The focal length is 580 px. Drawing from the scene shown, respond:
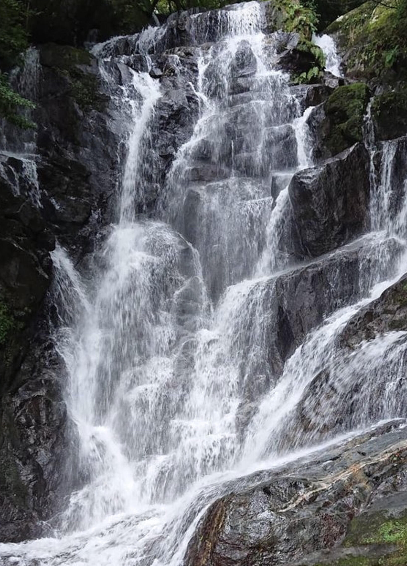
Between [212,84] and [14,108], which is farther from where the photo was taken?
[212,84]

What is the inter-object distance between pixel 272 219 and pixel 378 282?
4.20 meters

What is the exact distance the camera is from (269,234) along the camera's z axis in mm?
16063

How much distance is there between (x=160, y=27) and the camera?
2437 cm

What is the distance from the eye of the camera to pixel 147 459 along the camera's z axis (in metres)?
11.9

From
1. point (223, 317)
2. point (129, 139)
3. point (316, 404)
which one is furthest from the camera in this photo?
point (129, 139)

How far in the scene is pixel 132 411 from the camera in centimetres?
1302

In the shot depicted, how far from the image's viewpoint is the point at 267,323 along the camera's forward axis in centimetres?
1362

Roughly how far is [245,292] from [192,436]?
13.5 ft

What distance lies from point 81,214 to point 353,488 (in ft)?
41.2

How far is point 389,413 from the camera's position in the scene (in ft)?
27.6

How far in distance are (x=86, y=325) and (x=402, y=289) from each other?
790 cm

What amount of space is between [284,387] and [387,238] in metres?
4.66

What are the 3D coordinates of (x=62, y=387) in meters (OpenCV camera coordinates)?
(-3.24, 2.41, 13.31)

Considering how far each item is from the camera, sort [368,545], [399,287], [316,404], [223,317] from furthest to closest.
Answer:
[223,317] → [399,287] → [316,404] → [368,545]

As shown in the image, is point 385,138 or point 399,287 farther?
point 385,138

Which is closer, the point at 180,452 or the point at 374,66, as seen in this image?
the point at 180,452

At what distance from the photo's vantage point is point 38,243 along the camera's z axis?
14047mm

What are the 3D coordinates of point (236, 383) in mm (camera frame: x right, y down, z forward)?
(739, 2272, 13046)

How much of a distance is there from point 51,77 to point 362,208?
11.2 m

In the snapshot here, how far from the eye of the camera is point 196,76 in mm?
21452

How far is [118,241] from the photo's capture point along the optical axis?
17.0 metres

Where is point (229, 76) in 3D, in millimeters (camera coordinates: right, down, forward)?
(944, -7381, 21290)
